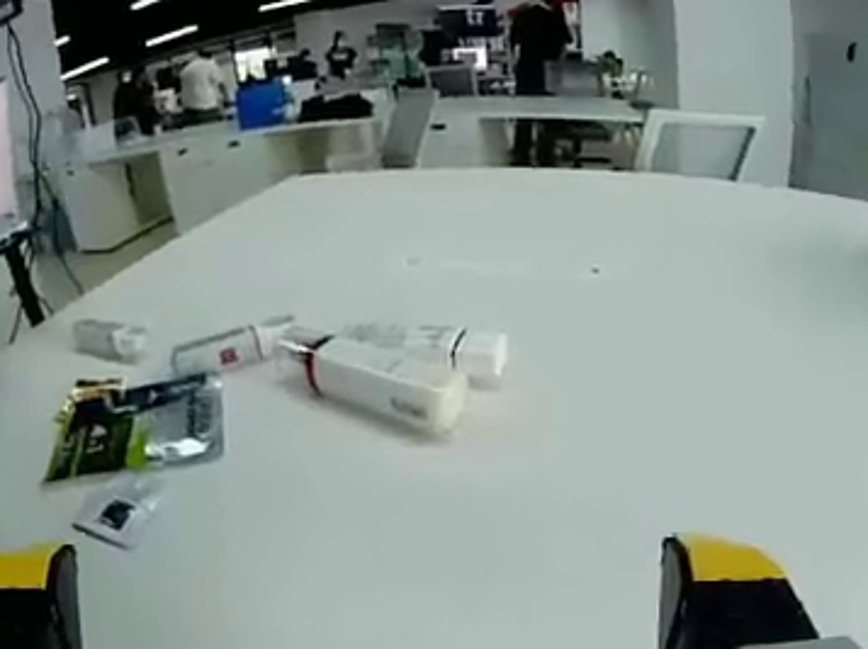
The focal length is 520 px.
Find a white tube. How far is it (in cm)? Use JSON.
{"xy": [416, 392], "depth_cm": 35.3}
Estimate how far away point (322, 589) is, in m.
0.255
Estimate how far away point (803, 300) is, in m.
0.439
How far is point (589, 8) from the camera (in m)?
4.312
